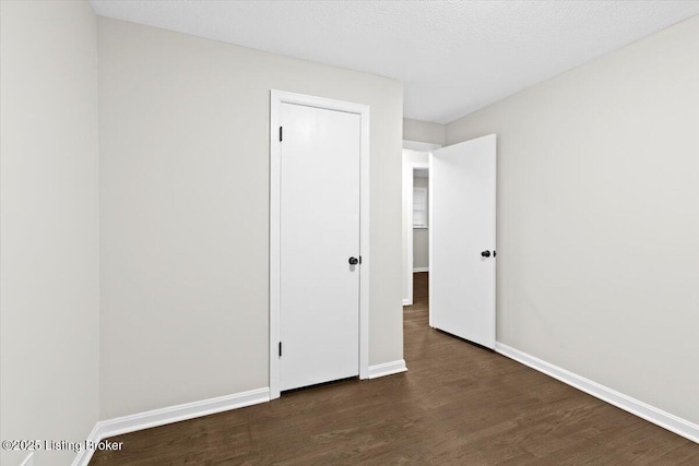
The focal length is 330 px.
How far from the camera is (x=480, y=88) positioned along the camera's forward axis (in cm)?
308

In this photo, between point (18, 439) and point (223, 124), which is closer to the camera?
point (18, 439)

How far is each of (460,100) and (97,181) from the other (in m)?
3.17

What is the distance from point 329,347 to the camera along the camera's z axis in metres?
2.63

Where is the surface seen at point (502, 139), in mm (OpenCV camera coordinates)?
(1542, -944, 3316)

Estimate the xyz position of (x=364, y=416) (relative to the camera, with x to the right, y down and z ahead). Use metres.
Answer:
(0.10, 1.22, 2.19)

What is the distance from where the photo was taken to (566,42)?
2270 millimetres

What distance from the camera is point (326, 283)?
8.57 feet

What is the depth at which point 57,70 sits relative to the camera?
4.86ft

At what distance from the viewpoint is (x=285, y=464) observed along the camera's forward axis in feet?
5.75

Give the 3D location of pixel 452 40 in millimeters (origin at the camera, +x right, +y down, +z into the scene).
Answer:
(712, -1326, 2275)

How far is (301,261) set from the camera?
8.28 feet

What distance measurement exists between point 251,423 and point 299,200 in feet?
5.06

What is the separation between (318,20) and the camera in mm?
2039

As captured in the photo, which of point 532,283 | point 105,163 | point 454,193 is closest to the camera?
point 105,163

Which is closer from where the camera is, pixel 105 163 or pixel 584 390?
pixel 105 163

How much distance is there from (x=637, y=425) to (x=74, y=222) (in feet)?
11.5

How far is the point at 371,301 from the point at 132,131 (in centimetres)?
208

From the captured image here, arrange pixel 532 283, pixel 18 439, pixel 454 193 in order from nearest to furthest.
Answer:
pixel 18 439 → pixel 532 283 → pixel 454 193

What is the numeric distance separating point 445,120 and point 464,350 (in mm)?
2660

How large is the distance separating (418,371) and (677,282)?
1.89m

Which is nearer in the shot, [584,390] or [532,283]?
[584,390]

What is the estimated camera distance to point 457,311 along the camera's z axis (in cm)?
369
